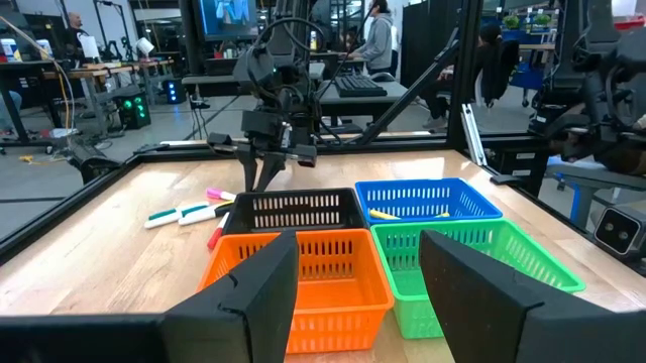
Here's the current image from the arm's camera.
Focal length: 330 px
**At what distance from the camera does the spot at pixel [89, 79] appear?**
Looks like 326.9 centimetres.

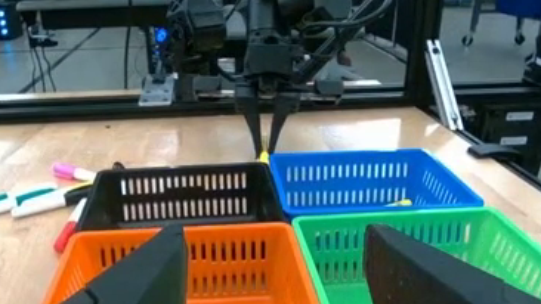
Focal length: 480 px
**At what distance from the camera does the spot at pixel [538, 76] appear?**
Looks like 86.8 centimetres.

